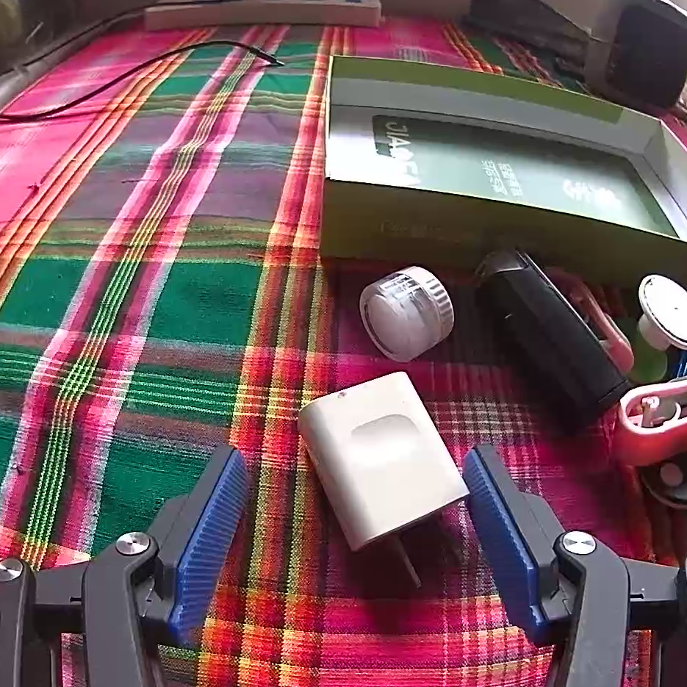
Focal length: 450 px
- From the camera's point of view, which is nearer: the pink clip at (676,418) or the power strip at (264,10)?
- The pink clip.
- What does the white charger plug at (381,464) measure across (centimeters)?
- 3 cm.
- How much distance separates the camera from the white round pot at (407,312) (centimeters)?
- 13 cm.
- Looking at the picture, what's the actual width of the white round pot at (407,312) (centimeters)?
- 3 cm.
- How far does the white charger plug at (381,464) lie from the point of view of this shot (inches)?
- 4 in.
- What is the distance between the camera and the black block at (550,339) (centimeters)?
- 13 cm.
